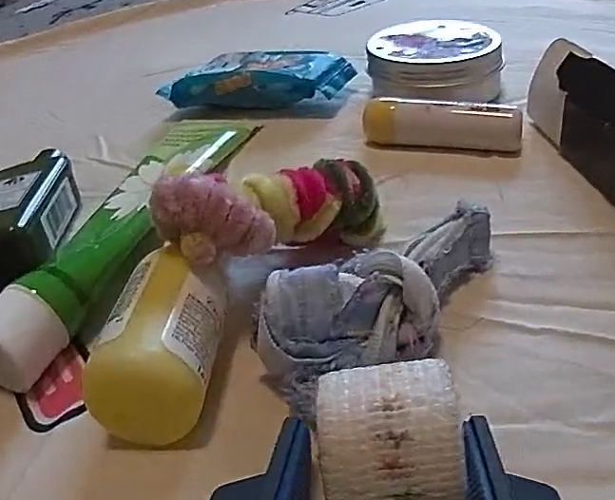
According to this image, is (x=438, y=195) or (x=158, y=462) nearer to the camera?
(x=158, y=462)

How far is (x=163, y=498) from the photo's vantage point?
127mm

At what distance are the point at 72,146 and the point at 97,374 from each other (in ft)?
0.72

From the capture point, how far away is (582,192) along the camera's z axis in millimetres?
199

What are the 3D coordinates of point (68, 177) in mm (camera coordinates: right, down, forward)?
(-104, -33, 240)

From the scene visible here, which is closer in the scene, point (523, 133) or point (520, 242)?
point (520, 242)

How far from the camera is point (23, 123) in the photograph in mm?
378

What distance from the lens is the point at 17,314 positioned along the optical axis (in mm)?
162

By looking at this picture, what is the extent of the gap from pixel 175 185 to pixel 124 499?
8.3cm

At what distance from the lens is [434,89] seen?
0.847 ft

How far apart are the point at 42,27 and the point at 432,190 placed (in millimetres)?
648

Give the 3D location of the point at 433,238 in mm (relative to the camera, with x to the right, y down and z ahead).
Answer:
(36, -4, 164)

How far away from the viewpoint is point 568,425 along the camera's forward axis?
0.404 ft

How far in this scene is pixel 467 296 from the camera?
16.6cm

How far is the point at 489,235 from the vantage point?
17.2cm

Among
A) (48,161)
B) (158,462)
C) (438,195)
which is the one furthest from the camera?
(48,161)

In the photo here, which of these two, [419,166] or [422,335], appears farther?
[419,166]

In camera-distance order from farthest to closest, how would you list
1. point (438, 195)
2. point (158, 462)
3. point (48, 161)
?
point (48, 161), point (438, 195), point (158, 462)

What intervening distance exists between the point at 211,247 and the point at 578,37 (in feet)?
1.01

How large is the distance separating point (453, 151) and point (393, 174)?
0.100ft

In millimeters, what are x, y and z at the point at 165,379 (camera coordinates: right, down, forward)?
(-33, 29, 131)

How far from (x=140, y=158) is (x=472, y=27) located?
0.600 feet

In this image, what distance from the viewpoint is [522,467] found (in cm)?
11.7
